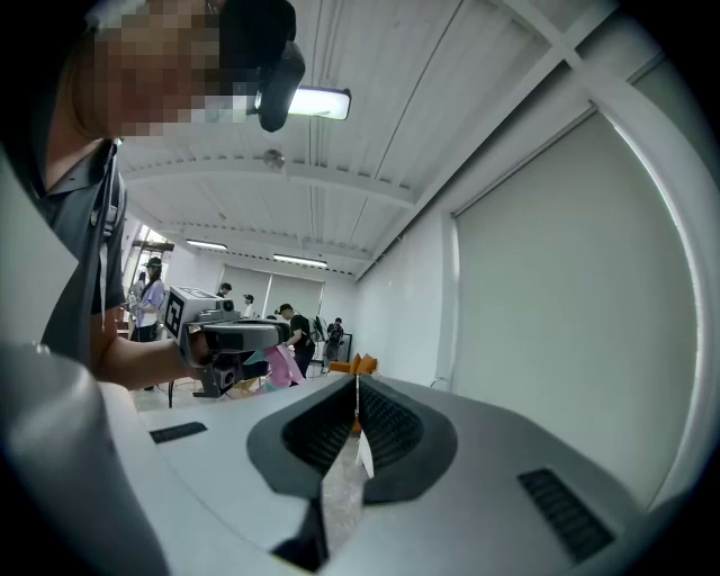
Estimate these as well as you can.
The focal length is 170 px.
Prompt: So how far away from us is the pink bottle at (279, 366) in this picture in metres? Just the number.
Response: 0.20

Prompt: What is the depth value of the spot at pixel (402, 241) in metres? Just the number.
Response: 2.36

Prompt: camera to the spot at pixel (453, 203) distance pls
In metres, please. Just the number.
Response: 1.39

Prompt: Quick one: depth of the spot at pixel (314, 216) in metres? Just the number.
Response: 2.41

